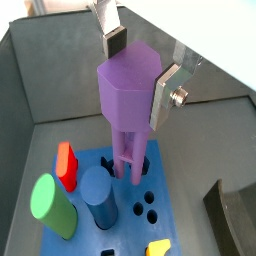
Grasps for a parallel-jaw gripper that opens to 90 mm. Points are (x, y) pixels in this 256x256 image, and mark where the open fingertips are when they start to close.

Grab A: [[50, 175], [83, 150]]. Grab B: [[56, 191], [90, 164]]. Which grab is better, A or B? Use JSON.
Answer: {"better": "A", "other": "blocked"}

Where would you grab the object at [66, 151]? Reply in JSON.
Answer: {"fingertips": [[51, 177], [84, 154]]}

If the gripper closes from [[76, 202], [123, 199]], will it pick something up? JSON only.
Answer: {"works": true}

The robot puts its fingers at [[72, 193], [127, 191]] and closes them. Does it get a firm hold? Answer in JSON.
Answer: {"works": true}

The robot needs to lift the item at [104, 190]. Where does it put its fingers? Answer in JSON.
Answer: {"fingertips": [[79, 210], [118, 182]]}

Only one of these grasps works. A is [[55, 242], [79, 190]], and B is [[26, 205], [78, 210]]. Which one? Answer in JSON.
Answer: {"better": "B", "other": "slips"}

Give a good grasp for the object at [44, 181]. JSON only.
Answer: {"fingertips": [[47, 235], [58, 179]]}

